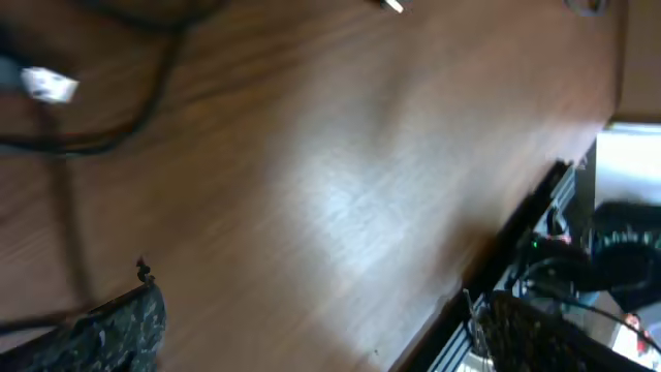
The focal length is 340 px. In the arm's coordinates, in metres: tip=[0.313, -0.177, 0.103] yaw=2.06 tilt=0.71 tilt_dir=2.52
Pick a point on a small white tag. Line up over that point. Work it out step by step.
Small white tag: at (52, 87)
Going straight down, the gripper lands at: (200, 219)
Error right in the image ≈ -0.058 m
Error up in the image ≈ 0.066 m
Image right, in the arm's axes = (cos(yaw), sin(yaw)) = (cos(2.06), sin(2.06)) = (-0.470, 0.883)
Image up, in the arm's axes = (-sin(yaw), cos(yaw)) = (-0.883, -0.470)
Move = error right * image right + error up * image up = -0.058 * (-0.470, 0.883) + 0.066 * (-0.883, -0.470) = (-0.031, -0.082) m
Goal = tip + move = (0.313, -0.177) + (-0.031, -0.082) = (0.282, -0.259) m
Distance to move = sqrt((-0.031)^2 + (-0.082)^2) = 0.088 m
Lined up before moving (within 0.02 m)? 0.088 >= 0.02, so no
